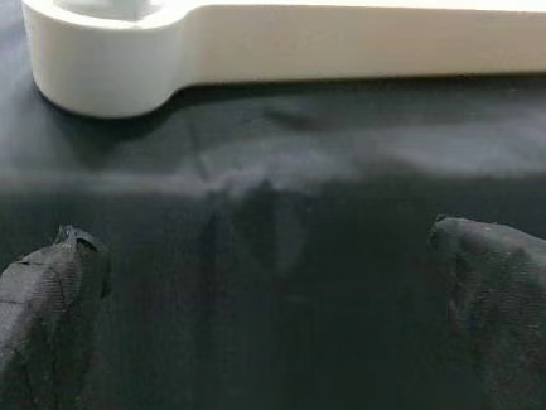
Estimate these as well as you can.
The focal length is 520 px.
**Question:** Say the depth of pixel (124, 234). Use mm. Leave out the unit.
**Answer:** 179

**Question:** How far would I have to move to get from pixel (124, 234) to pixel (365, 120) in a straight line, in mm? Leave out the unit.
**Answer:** 120

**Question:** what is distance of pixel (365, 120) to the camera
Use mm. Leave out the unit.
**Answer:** 235

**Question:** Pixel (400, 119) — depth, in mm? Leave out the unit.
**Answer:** 242

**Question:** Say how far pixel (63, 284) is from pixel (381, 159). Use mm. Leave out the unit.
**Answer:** 158

